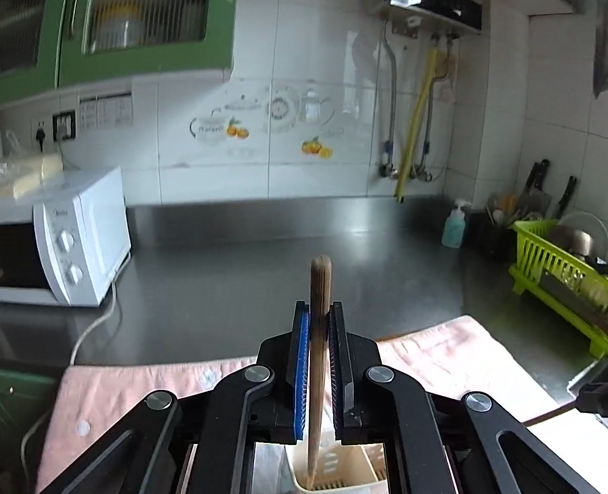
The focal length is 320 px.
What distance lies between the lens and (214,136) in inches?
33.45

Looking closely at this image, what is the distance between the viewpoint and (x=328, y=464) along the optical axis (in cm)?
26.3

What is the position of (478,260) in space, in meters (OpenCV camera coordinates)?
(0.554, 0.049, 0.907)

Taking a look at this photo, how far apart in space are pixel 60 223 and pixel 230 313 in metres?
0.40

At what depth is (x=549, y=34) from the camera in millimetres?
662

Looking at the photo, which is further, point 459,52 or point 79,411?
point 459,52

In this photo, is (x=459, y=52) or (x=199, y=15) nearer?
(x=199, y=15)

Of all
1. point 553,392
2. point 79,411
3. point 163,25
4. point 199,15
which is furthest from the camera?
point 163,25

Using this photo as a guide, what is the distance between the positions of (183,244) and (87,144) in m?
0.43

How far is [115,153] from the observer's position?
78.6 cm

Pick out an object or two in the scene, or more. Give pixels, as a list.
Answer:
- wooden chopstick (315, 361)

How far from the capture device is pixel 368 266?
2.788 ft

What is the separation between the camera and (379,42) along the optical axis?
0.83m

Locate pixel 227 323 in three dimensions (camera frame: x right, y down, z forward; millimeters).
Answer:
(-151, 151, 601)

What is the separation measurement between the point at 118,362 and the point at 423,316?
2.006 feet

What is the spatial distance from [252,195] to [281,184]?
0.311 feet

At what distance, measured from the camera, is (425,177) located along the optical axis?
3.394 ft

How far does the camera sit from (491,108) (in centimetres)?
84.3
